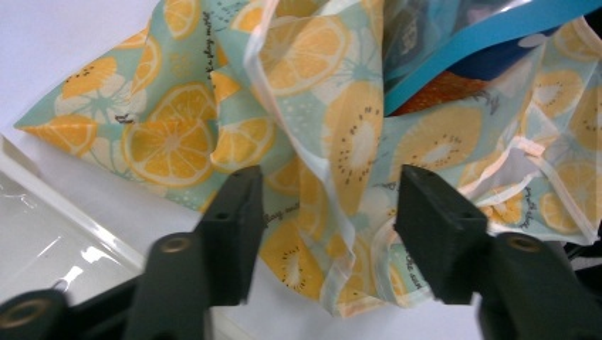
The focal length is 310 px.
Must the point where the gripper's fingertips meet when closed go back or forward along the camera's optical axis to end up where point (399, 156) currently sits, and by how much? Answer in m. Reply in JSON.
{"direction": "forward", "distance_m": 0.024}

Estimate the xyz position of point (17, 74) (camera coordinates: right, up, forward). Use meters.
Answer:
(-0.140, 0.047, 0.151)

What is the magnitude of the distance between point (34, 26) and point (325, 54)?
0.160 meters

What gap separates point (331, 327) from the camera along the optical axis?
0.172m

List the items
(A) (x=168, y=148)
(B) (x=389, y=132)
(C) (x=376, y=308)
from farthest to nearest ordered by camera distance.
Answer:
1. (C) (x=376, y=308)
2. (A) (x=168, y=148)
3. (B) (x=389, y=132)

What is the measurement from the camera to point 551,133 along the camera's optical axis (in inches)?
9.10

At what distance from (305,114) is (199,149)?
0.079 meters

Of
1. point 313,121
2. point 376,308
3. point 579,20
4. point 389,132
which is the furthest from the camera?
point 579,20

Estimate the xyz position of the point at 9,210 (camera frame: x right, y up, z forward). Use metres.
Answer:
(-0.125, -0.017, 0.131)

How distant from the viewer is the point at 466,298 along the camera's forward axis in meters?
0.076

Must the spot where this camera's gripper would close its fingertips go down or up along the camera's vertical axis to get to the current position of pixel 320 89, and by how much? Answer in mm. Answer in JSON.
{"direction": "up", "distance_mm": 36}

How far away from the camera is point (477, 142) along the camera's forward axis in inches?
5.60

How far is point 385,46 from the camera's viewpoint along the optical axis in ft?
0.468

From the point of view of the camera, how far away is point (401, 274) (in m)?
0.156

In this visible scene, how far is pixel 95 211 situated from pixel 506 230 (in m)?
0.283

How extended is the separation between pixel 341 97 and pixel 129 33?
0.144 meters

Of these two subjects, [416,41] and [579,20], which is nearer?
[416,41]

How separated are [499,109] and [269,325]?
0.153 metres

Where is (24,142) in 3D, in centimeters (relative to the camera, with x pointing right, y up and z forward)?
(-12.9, 1.3, 14.3)

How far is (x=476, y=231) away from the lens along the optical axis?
0.230 feet

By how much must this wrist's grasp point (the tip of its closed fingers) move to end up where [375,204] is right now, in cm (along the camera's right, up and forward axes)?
(2.4, -0.8, 2.8)

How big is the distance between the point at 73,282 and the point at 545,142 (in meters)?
0.312

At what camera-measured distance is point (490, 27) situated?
9.3cm

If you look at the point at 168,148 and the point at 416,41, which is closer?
the point at 416,41

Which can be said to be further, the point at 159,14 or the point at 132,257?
the point at 159,14

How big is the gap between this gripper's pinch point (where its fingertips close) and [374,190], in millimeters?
37

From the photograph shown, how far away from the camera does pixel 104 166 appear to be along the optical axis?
14.2cm
